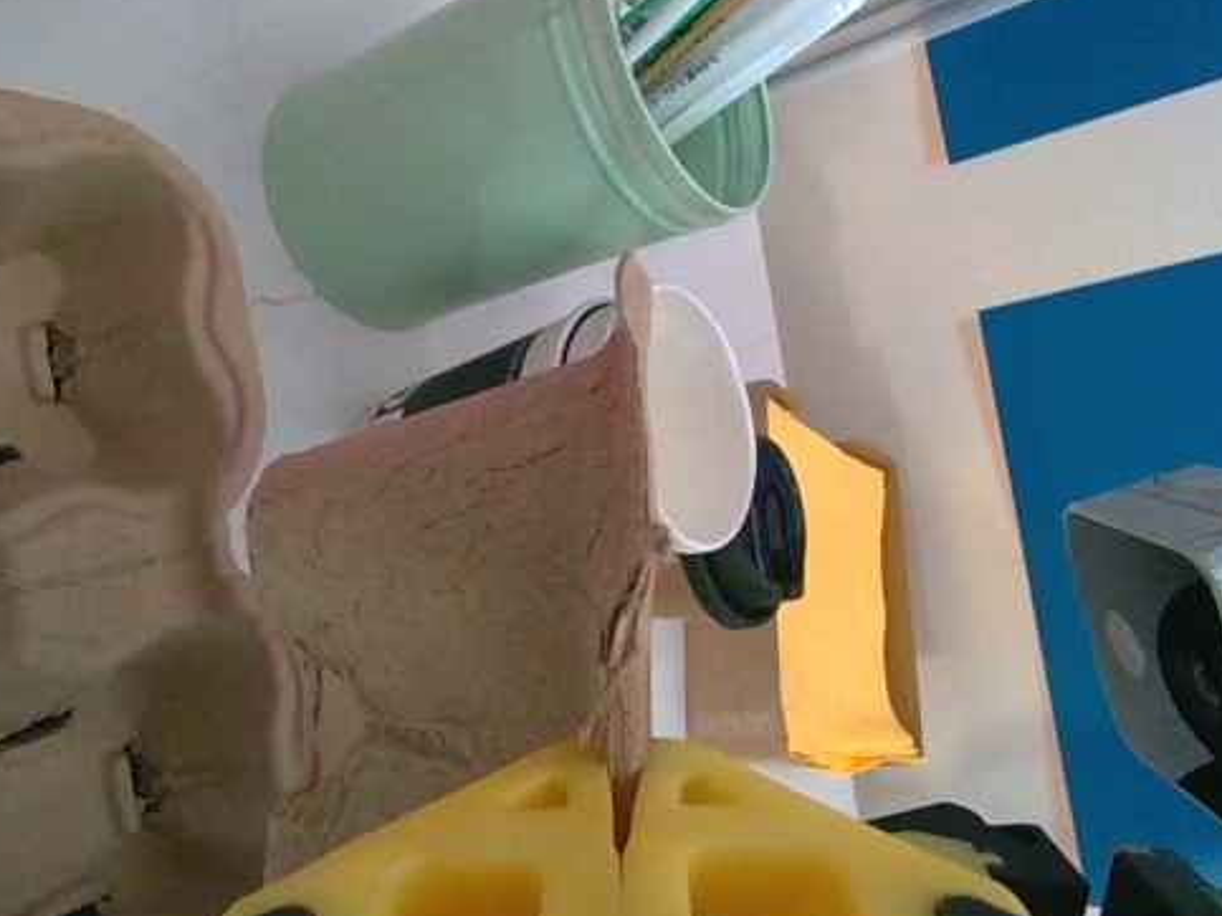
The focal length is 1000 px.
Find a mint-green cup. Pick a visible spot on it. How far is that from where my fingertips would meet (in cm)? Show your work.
Where the fingertips would meet: at (625, 796), depth ≈ 9.4 cm
Mint-green cup: at (487, 155), depth ≈ 31.3 cm
Forward = object depth − fingertip depth = 31.3 − 9.4 = 21.9 cm
Right of the fingertips ≈ -4.0 cm
Down from the fingertips ≈ -12.0 cm
Total distance = √(forward² + right² + down²) = √(21.9² + (-4.0)² + (-12.0)²) = 25.3 cm
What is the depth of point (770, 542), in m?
0.41
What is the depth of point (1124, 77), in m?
0.67
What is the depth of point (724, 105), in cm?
36.8
